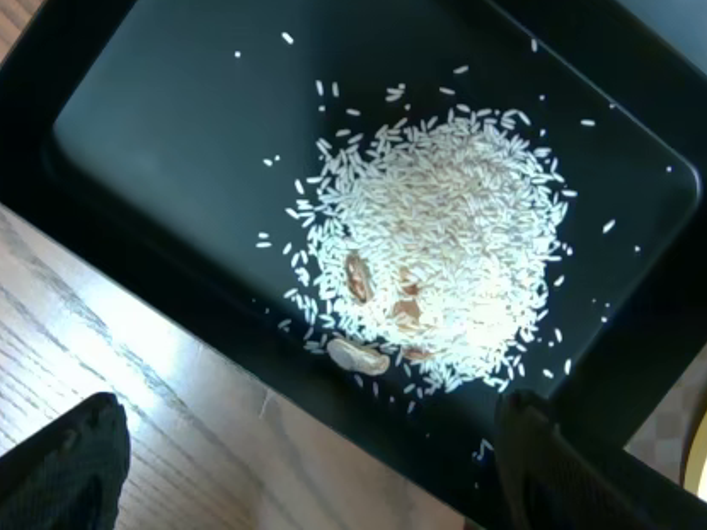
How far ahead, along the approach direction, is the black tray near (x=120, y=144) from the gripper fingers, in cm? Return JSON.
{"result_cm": 15.0}
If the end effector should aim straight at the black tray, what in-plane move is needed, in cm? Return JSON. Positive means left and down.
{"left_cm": 7.7, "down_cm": -0.1}
